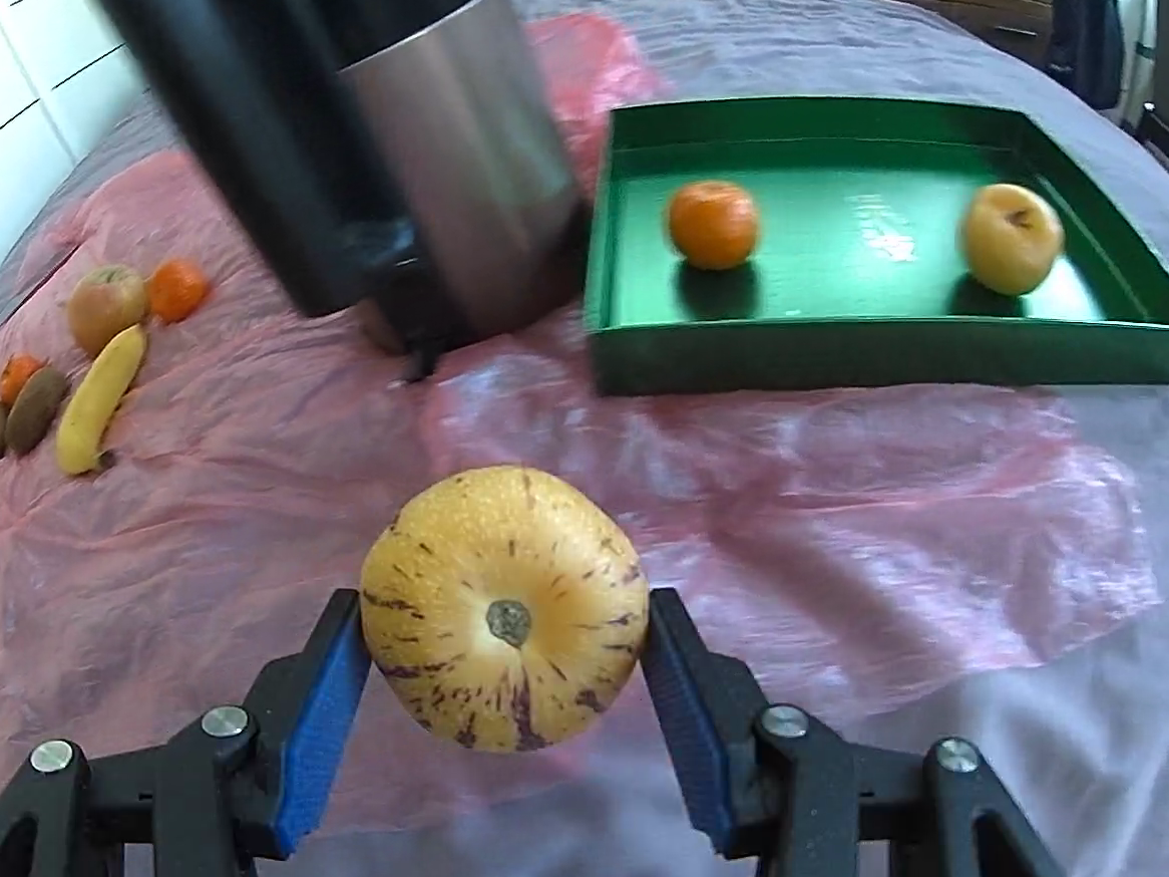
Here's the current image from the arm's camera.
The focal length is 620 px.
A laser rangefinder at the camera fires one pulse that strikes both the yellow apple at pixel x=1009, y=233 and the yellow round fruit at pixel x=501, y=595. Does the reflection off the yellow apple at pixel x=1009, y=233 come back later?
Yes.

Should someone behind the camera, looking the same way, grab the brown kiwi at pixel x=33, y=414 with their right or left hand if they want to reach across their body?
Right.

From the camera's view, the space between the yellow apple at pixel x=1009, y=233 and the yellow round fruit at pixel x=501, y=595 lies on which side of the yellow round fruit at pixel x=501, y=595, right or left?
Right.

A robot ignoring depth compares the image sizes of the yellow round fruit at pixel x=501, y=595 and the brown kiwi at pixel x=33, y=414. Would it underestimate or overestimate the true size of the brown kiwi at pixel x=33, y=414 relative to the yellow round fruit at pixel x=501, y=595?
Underestimate.

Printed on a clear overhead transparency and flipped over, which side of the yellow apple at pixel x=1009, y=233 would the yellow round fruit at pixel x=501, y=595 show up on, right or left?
Right.

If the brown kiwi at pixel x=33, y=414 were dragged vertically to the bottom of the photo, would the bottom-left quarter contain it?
Yes.

